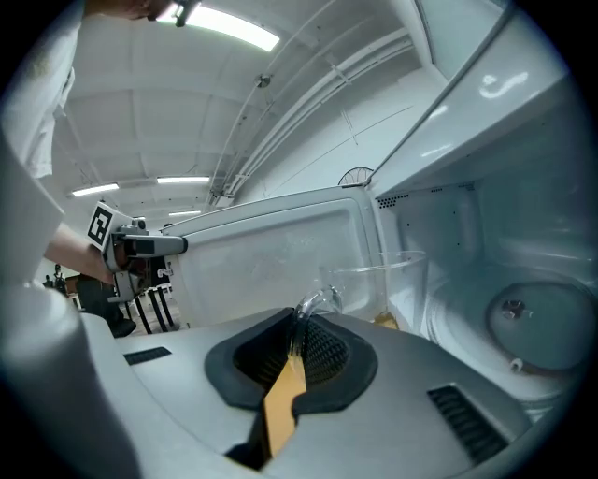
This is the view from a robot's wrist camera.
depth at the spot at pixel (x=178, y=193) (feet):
10.9
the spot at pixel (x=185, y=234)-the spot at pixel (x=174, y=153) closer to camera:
spot at pixel (x=185, y=234)
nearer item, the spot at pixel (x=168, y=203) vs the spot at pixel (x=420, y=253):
spot at pixel (x=420, y=253)
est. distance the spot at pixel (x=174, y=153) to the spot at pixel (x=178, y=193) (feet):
4.2
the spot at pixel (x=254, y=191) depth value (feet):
13.2
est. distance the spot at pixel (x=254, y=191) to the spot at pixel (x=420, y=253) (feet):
14.1
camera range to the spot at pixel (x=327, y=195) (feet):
0.7
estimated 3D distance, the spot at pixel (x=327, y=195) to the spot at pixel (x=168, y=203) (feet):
16.8
